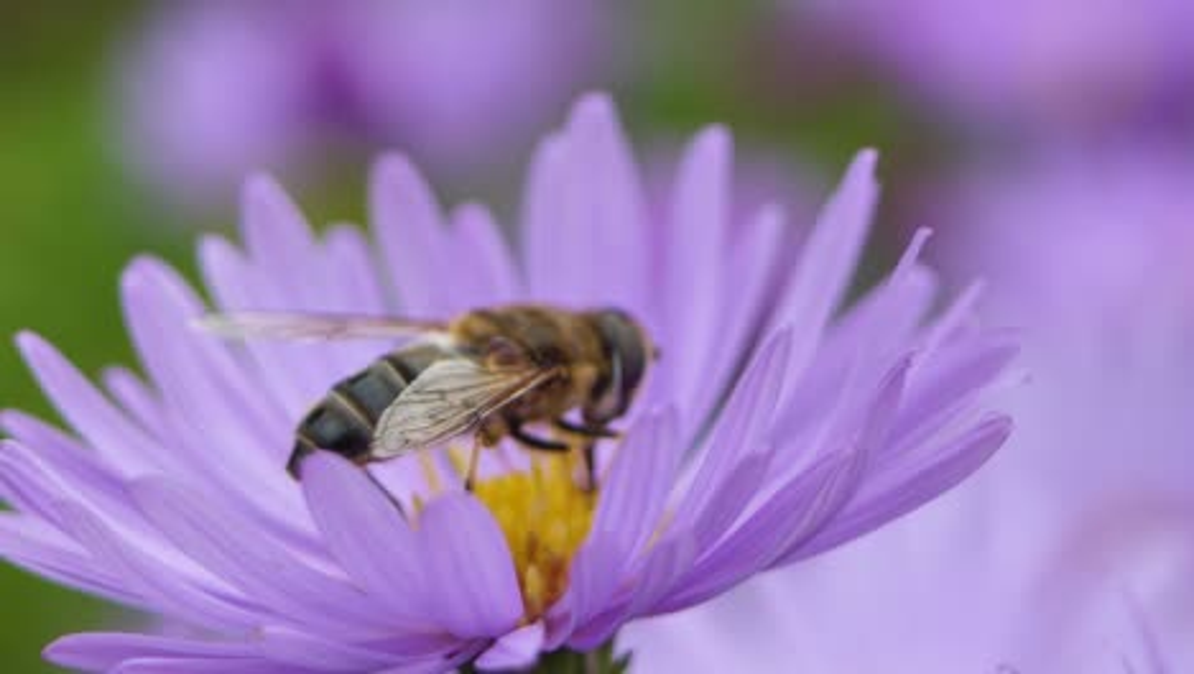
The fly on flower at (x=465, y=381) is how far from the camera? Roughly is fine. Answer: About 0.12 metres from the camera.
